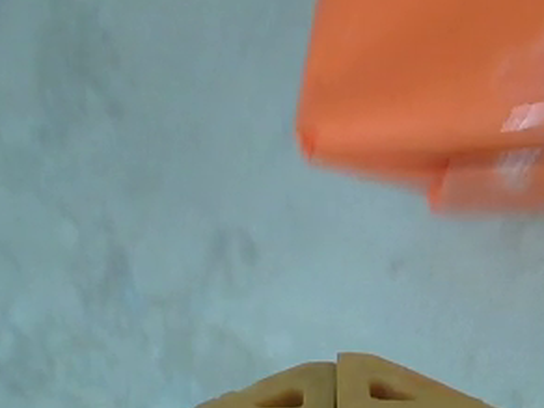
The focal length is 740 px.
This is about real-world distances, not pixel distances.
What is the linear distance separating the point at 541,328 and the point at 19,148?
362mm

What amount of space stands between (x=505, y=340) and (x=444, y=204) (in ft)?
0.14

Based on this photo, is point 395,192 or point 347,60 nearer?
point 347,60

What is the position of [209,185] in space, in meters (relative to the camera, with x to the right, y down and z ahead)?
(-0.027, -0.009, 0.333)

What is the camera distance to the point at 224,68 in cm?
34.1

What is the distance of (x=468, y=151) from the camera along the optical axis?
6.38 inches

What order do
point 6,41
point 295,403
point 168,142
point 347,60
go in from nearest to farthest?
1. point 295,403
2. point 347,60
3. point 168,142
4. point 6,41

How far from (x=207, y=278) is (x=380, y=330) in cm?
9.5

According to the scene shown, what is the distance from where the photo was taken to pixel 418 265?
24.7 centimetres

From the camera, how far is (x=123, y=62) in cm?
40.7

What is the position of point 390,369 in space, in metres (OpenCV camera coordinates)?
(0.014, 0.019, 0.088)

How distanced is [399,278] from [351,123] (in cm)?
8.8

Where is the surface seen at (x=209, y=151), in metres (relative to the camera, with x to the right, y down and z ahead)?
(-0.028, -0.024, 0.337)

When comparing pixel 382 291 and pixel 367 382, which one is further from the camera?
pixel 382 291

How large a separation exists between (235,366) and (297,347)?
3.3 cm

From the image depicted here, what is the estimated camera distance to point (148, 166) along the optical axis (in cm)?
37.0

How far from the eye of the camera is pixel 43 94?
46.6 cm

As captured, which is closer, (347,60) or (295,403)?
(295,403)

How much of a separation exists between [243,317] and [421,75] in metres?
0.16

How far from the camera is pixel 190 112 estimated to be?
0.35 m

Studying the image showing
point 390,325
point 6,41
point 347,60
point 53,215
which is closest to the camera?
point 347,60

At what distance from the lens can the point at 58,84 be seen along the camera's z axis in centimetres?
45.5

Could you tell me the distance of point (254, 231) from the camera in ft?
1.01
